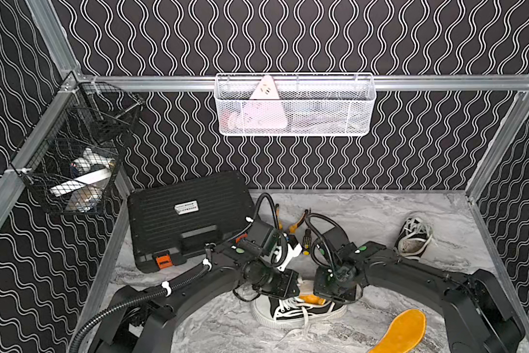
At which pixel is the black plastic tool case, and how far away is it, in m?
(168, 223), 1.057 m
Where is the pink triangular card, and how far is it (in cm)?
(256, 115), 89.6 cm
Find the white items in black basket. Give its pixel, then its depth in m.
(83, 193), 0.839 m
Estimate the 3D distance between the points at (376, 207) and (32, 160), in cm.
94.3
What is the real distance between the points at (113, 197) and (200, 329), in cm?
57.2
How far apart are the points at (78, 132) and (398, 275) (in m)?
0.918
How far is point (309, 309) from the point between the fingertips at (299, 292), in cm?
4.8
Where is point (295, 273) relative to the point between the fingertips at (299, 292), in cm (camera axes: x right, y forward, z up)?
-1.4, -9.0, 5.7
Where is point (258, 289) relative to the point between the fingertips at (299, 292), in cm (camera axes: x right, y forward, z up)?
-9.2, -10.5, 2.5
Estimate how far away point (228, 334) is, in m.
0.919
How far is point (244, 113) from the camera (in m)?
0.893
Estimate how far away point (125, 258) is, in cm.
107.2
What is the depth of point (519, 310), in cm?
101.4
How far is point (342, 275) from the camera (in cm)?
71.3
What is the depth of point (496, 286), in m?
0.525
